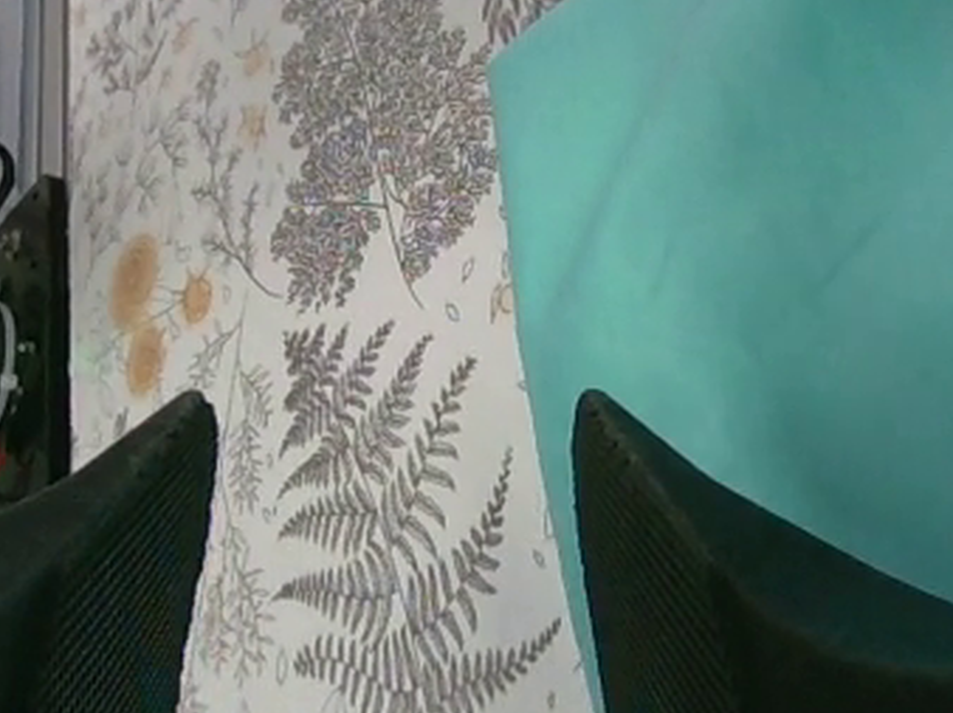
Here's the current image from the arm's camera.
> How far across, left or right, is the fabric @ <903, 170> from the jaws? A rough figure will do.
0.09 m right.
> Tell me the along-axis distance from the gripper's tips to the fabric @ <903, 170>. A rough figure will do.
About 0.06 m.
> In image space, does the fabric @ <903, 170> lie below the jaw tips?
No.
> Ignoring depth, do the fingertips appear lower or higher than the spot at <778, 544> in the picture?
Higher.
